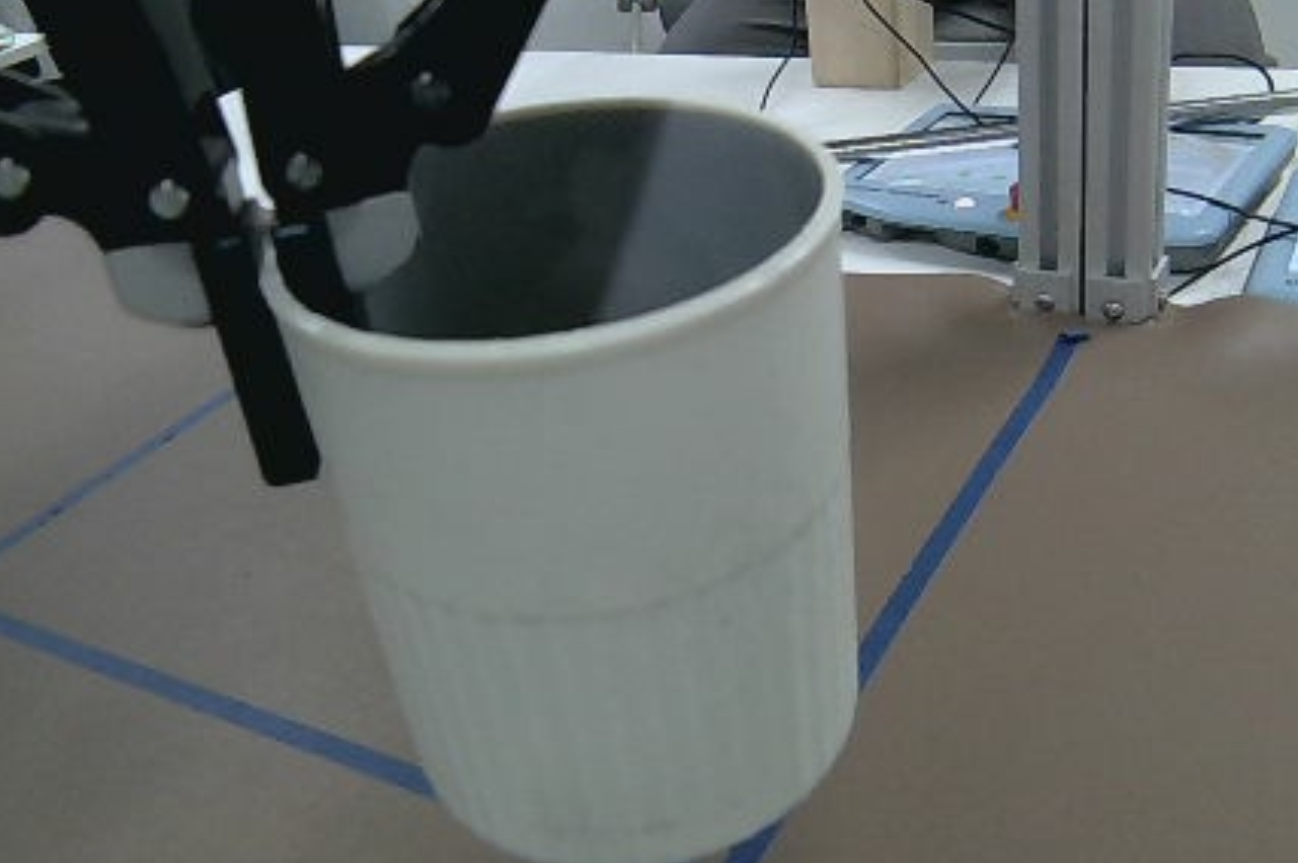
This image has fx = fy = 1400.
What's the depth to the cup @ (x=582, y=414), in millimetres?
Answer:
192
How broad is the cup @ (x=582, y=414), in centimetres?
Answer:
8.1
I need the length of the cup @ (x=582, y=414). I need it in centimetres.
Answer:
13.3
